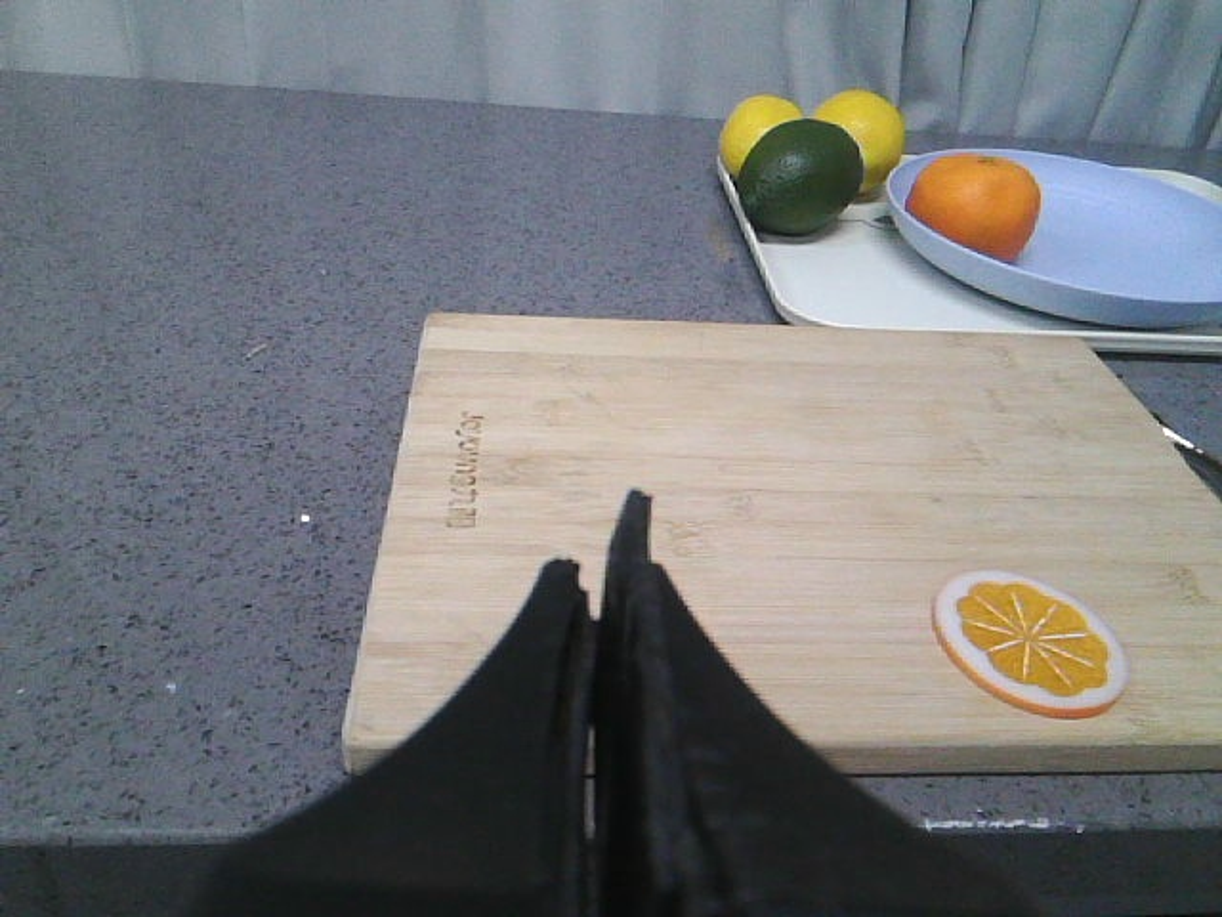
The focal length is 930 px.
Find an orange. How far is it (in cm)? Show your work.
Location: (978, 199)
Opposite edges: (922, 170), (1033, 225)
Apparent size = √((1033 − 922)² + (225 − 170)²) = 124 px
Actual size ≈ 7.0 cm
Depth = focal length × actual size / apparent size = 930 × 7.0 / 124 = 52.5 cm
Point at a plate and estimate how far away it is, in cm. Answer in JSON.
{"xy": [1121, 253], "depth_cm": 61.4}
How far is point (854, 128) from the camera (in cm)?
61.8
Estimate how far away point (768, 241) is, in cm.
58.7
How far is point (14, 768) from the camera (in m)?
0.258
